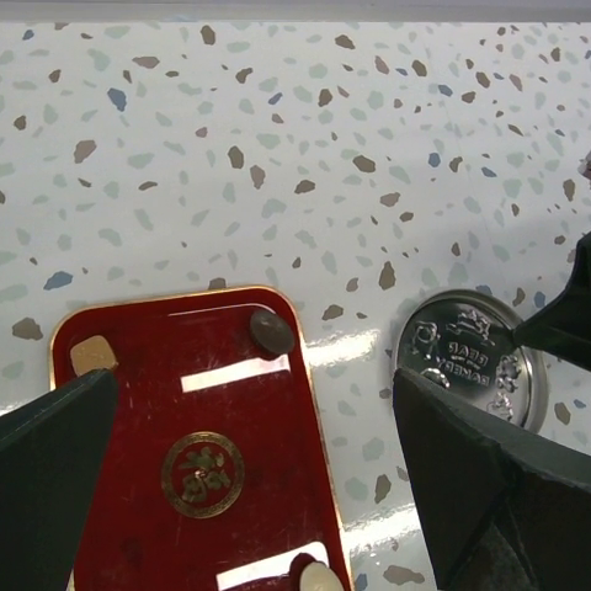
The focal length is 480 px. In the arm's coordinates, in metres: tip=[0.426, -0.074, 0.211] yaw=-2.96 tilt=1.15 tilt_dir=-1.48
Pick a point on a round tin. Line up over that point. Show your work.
Round tin: at (456, 341)
Spot straight below the gripper: (202, 416)
Gap right in the image ≈ 0.203 m
Gap up in the image ≈ 0.062 m
Image right, in the arm's axes = (cos(yaw), sin(yaw)) = (cos(-2.96), sin(-2.96)) = (-0.984, -0.181)
Image up, in the arm's axes = (-sin(yaw), cos(yaw)) = (0.181, -0.984)
Move = gap right · image right + gap up · image up = 0.203 · (-0.984, -0.181) + 0.062 · (0.181, -0.984) = (-0.189, -0.098) m
Goal = tip + move = (0.426, -0.074) + (-0.189, -0.098) = (0.237, -0.172) m
Distance to move = √((-0.189)² + (-0.098)²) = 0.213 m
Lined up already (within 0.02 m)? 0.213 ≥ 0.02, so no
